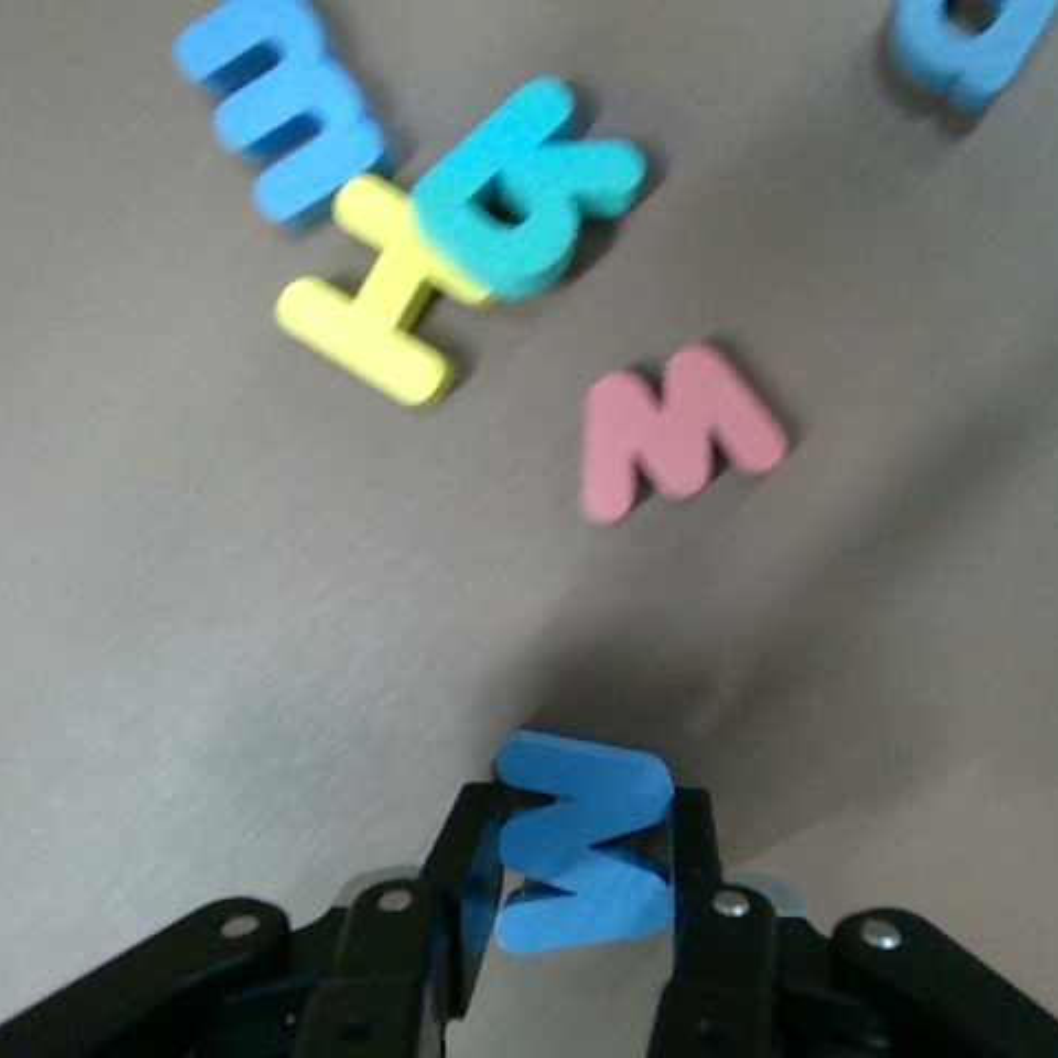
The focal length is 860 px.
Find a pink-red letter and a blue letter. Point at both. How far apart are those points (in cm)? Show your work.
Pink-red letter: at (638, 430), depth ≈ 14.7 cm
Blue letter: at (294, 115), depth ≈ 14.7 cm
Difference in the image plane ≈ 8.1 cm
Depth difference = 14.7 - 14.7 = 0.0 cm
Total distance = √(difference in the image plane² + depth difference²) = √(8.1² + 0.0²) = 8.1 cm
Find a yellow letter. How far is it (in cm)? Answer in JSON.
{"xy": [358, 331], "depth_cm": 14.7}
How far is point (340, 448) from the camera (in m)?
0.157
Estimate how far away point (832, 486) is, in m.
0.153
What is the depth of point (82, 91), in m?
0.154
